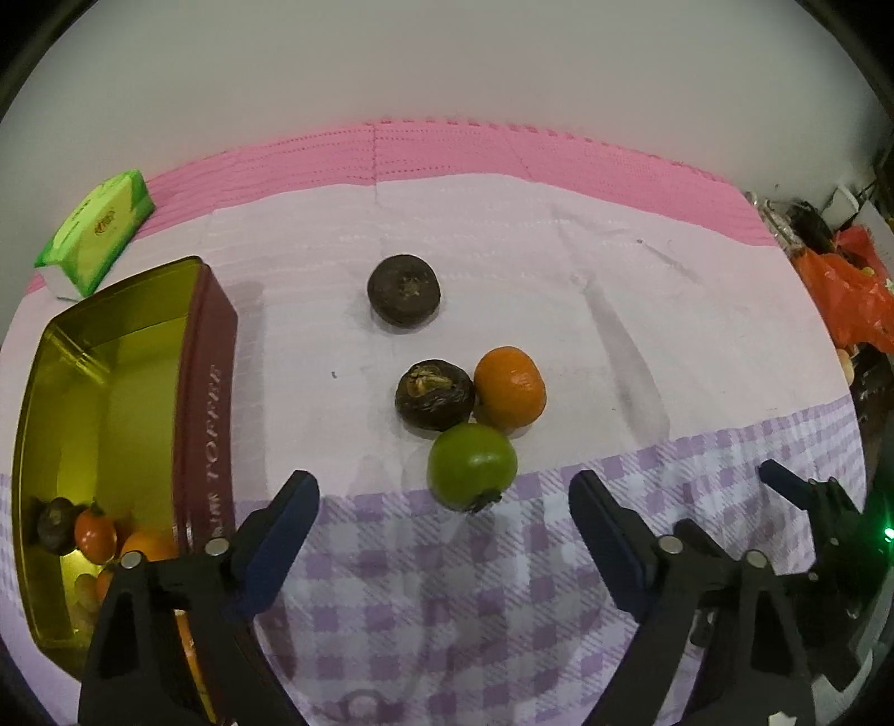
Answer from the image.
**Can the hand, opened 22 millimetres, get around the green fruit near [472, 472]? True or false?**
false

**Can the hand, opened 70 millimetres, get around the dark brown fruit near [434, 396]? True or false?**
true

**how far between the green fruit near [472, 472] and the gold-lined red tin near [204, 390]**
126 millimetres

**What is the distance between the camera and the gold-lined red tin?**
132 millimetres

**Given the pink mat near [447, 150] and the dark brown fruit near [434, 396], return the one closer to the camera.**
the dark brown fruit

